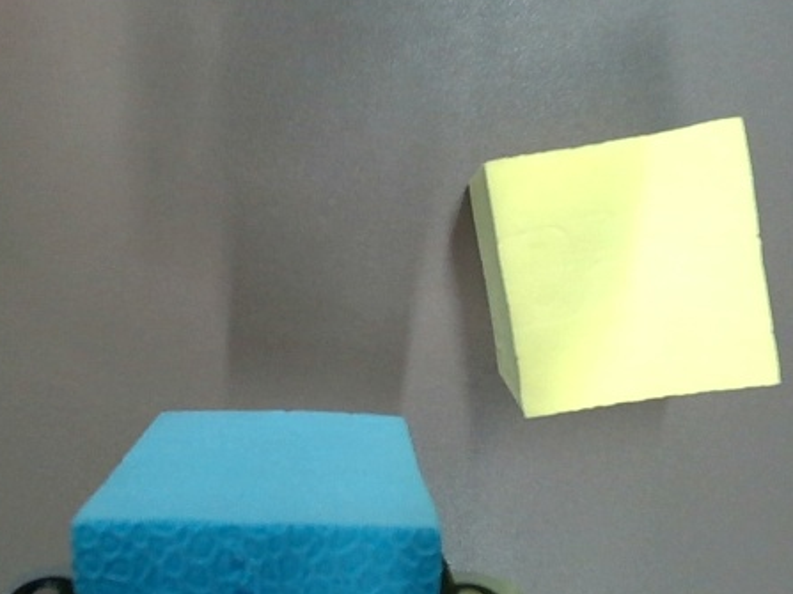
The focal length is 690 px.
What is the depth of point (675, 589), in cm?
23.0
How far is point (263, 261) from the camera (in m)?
0.238
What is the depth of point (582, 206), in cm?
16.4
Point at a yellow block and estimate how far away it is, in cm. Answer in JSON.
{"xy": [620, 245], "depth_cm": 16.3}
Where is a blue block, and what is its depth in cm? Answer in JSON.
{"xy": [256, 554], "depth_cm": 10.5}
